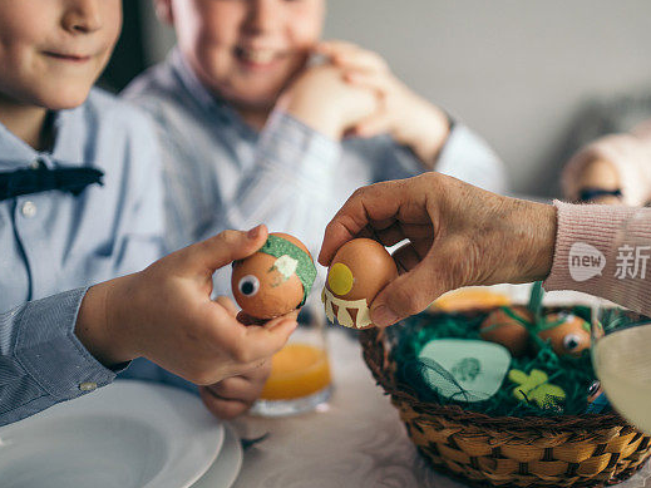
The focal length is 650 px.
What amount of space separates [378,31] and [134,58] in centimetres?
106

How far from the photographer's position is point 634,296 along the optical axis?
1.55 ft

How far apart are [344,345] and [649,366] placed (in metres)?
0.57

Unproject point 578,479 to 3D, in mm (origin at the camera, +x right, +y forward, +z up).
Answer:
(230, 577, -214)

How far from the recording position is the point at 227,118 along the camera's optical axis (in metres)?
1.47

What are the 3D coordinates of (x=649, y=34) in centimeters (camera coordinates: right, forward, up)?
(129, 258, 84)

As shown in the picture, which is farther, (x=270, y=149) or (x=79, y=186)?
(x=270, y=149)

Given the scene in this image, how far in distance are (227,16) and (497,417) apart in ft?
3.47

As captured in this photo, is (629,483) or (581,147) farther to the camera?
(581,147)

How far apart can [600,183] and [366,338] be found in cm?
101

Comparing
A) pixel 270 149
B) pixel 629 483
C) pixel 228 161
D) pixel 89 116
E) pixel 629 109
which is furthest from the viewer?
pixel 629 109

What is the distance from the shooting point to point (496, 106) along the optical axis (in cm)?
274

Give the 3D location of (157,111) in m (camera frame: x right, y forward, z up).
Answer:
(-0.37, 1.46, 0.29)

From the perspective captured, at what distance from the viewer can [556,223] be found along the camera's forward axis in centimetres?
65

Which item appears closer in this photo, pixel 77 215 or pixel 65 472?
pixel 65 472

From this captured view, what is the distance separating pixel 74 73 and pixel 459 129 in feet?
3.04

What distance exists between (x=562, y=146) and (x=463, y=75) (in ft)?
1.70

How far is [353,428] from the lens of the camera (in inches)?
29.1

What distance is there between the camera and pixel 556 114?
107 inches

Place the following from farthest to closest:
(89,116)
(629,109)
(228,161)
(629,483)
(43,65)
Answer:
1. (629,109)
2. (228,161)
3. (89,116)
4. (43,65)
5. (629,483)

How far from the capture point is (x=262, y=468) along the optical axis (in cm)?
67

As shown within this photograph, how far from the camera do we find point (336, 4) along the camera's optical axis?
2694mm

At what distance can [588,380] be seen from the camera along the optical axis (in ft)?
2.13
